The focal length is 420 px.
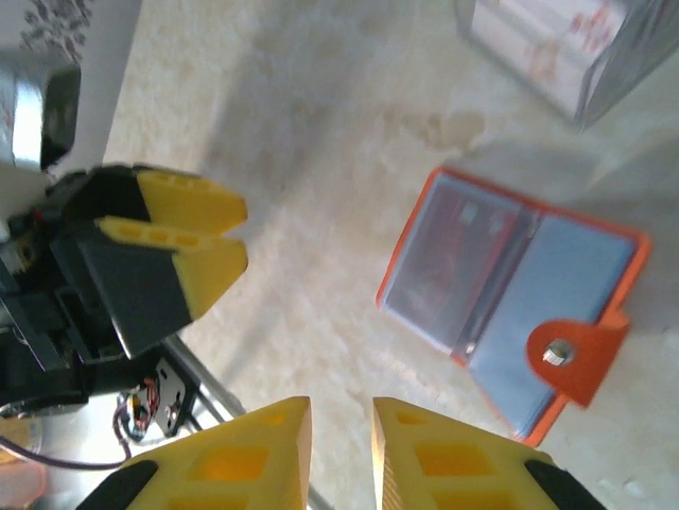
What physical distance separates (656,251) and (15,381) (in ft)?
1.543

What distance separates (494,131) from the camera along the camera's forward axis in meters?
0.246

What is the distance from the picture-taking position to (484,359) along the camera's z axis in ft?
0.740

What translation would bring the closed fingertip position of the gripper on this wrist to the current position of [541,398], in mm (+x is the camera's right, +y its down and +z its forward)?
(87, 25, 87)

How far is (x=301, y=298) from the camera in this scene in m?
0.336

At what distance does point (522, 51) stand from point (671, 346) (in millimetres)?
163

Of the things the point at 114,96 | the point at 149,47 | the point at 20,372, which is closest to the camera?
the point at 20,372

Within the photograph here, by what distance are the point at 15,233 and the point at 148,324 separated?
66 mm

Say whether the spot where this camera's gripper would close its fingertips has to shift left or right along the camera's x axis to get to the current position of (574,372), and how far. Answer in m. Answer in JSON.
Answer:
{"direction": "right", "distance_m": 0.089}

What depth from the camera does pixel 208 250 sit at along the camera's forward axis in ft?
0.603

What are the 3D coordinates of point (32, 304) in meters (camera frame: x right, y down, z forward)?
(-0.128, 0.019, 0.172)

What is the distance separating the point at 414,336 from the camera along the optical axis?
10.71 inches

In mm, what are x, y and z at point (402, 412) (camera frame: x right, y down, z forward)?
(12, 30, 81)

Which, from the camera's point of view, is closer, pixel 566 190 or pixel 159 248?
pixel 159 248

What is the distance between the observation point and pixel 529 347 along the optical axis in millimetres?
169

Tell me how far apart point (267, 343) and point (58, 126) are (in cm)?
22.9

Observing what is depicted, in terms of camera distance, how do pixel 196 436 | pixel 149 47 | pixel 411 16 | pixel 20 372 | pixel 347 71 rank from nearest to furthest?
pixel 196 436 < pixel 411 16 < pixel 347 71 < pixel 20 372 < pixel 149 47

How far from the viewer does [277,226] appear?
1.179 ft

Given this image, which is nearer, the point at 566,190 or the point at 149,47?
the point at 566,190

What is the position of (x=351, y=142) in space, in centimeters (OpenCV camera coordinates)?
(0.9, -8.7, 31.4)

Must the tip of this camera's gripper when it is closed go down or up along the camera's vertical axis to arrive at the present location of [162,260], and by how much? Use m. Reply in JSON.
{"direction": "up", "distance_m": 0.035}

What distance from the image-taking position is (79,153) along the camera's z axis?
62.9cm

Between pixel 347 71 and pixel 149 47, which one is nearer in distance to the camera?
pixel 347 71

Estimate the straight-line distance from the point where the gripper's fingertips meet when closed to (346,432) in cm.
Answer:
22.6

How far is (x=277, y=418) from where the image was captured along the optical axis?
80mm

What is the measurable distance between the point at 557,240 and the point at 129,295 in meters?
0.198

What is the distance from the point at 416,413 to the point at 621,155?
19.4 cm
